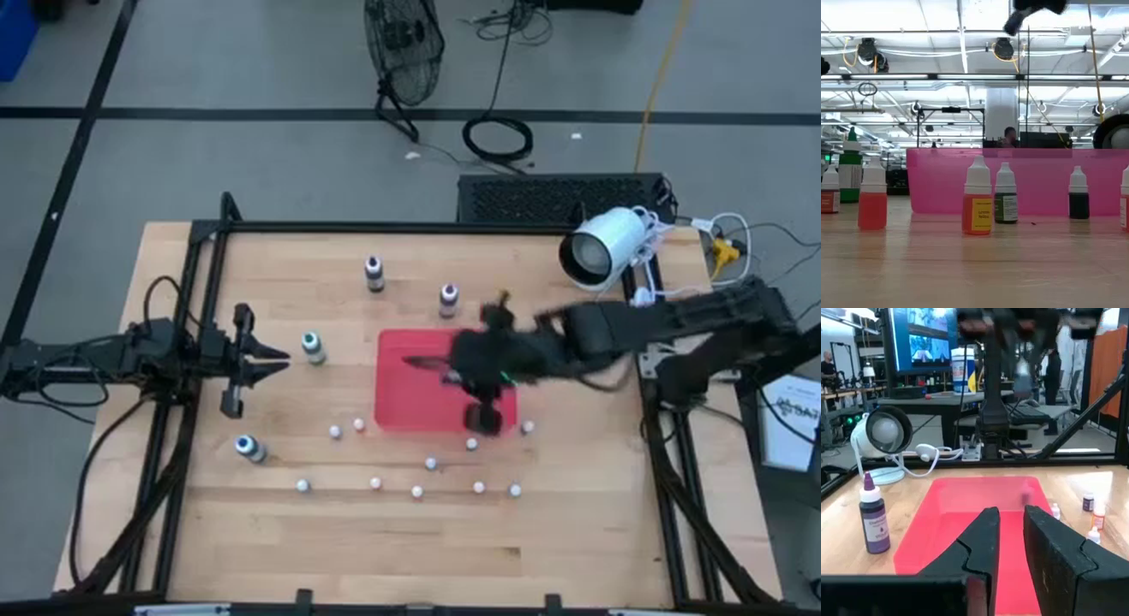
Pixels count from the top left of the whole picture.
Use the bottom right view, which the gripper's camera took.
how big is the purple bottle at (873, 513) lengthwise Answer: 12.1 centimetres
